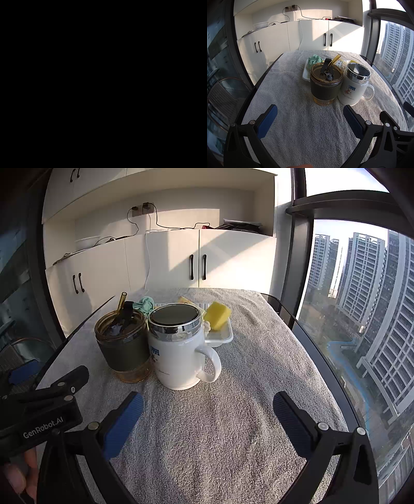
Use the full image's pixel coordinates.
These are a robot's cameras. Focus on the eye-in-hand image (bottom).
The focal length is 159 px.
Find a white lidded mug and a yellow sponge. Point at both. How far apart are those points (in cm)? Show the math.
White lidded mug: pixel (178, 354), depth ≈ 21.1 cm
Yellow sponge: pixel (219, 314), depth ≈ 37.5 cm
Difference across the image ≈ 11.0 cm
Depth difference = 37.5 - 21.1 = 16.4 cm
Straight-line distance = sqrt(difference across the image^2 + depth difference^2) = sqrt(11.0^2 + 16.4^2) = 19.7 cm
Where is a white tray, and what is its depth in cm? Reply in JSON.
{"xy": [220, 334], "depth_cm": 38.5}
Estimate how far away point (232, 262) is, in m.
0.700
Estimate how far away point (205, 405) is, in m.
0.238
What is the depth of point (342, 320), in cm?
65.8
